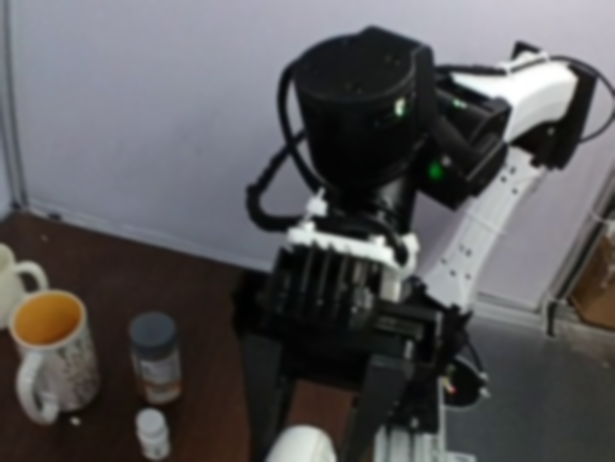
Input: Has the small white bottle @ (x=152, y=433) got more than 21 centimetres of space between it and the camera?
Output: Yes
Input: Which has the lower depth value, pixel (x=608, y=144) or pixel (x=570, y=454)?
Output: Pixel (x=570, y=454)
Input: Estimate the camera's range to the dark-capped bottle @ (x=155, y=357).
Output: ~49.1 centimetres
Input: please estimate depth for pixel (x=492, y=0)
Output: ~57.1 centimetres
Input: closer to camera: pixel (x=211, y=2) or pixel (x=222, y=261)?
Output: Pixel (x=211, y=2)
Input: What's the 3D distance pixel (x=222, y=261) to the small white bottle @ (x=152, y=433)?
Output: ~36.8 centimetres
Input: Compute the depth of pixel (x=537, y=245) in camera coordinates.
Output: ~73.9 centimetres
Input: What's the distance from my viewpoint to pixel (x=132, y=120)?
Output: ~76.2 centimetres
